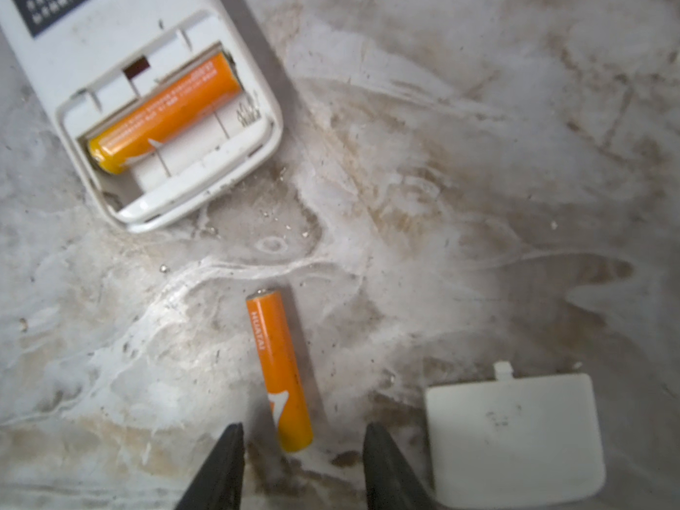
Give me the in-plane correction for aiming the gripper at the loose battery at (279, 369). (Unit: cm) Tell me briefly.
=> You'd go 0.6 cm to the left and 1.9 cm up.
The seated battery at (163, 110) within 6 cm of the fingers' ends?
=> no
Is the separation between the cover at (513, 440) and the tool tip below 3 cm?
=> no
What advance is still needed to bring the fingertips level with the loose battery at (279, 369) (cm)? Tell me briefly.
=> 0.7 cm along the approach axis.
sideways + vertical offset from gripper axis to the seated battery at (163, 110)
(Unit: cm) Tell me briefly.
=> Move 3.5 cm to the left and 8.0 cm up.
